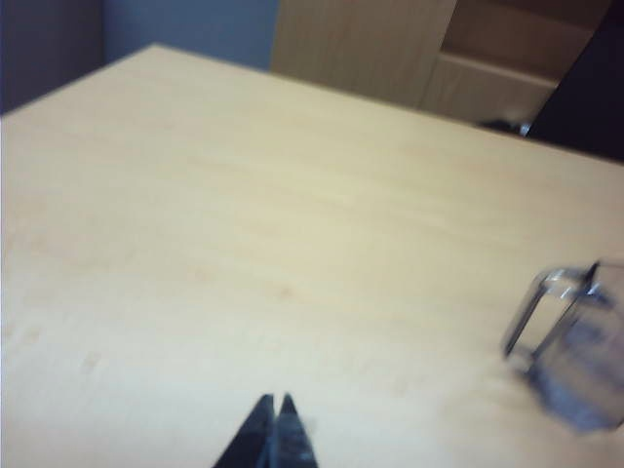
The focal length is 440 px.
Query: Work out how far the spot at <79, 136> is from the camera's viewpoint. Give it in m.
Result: 0.501 meters.
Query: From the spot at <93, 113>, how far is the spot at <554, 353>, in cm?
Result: 56.1 centimeters.
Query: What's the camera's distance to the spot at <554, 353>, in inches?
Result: 12.1 inches.
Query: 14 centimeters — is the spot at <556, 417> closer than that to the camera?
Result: No.
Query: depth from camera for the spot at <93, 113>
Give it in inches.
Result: 21.9 inches.
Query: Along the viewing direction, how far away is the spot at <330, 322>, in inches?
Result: 13.5 inches.
